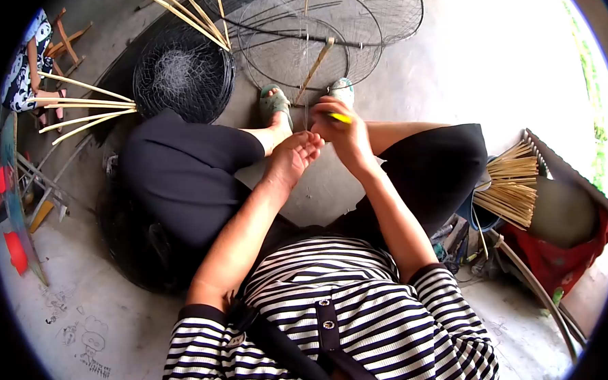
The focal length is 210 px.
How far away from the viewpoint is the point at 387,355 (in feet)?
0.46

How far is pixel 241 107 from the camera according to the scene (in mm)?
591

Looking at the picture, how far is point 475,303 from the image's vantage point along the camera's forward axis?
0.62 m

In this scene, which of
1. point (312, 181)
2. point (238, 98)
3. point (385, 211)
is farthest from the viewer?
point (312, 181)

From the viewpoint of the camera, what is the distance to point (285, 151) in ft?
1.19

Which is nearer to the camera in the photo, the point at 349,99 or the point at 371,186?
the point at 371,186

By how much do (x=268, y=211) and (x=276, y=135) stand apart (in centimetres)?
24.6

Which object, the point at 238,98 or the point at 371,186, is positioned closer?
the point at 371,186

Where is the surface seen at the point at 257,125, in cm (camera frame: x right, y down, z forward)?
(-13.3, -18.6, 57.5)

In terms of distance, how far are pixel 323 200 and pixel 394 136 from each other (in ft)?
1.13

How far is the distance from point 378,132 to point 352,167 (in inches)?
6.91

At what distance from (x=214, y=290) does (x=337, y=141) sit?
29.9 centimetres

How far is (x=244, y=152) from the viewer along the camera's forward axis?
447 mm

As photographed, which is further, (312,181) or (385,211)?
(312,181)

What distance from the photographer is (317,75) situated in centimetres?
58.8

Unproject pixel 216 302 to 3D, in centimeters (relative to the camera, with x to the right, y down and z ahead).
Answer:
(-12.7, 16.5, 25.6)

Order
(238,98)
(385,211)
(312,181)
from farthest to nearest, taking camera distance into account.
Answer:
(312,181) > (238,98) > (385,211)

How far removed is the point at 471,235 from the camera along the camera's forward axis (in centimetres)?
82.1

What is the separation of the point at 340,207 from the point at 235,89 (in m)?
0.52

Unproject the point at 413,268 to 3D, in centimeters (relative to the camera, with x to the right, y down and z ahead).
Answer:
(18.1, 13.2, 30.0)

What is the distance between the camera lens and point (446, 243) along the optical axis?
78.4cm

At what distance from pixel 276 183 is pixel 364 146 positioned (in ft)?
0.52

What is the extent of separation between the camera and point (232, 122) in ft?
2.00
